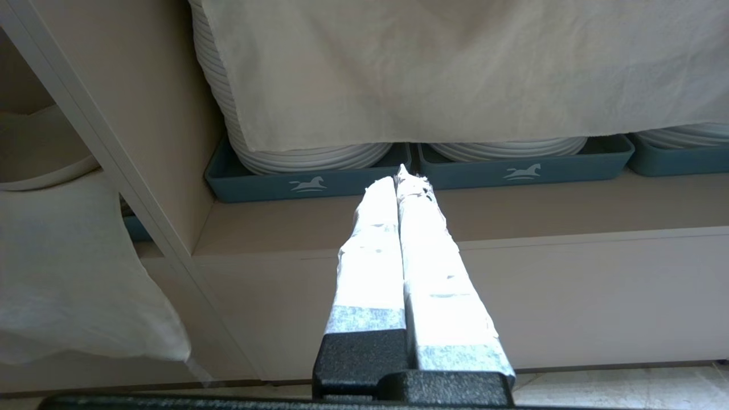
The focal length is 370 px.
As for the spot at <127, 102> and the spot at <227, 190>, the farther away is the spot at <227, 190>.
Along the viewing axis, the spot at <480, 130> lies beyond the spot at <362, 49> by 2.2 inches.
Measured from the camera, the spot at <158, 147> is 14.1 inches away.
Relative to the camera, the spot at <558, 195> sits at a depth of 17.0 inches.
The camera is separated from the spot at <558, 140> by 16.4 inches.
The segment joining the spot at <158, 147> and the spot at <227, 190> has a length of 4.0 inches.
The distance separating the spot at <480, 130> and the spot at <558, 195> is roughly 5.1 inches.
